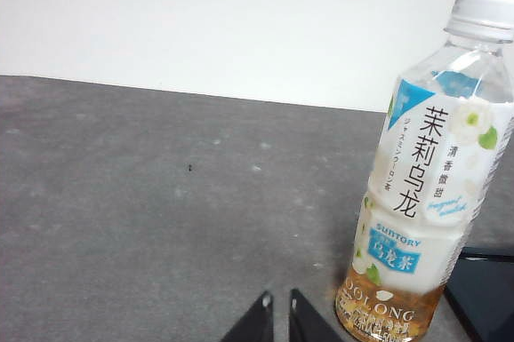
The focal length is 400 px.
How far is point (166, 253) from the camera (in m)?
0.327
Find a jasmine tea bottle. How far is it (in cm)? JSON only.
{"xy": [421, 183], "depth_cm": 20.0}
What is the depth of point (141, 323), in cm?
26.5
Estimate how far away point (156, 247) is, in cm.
33.2
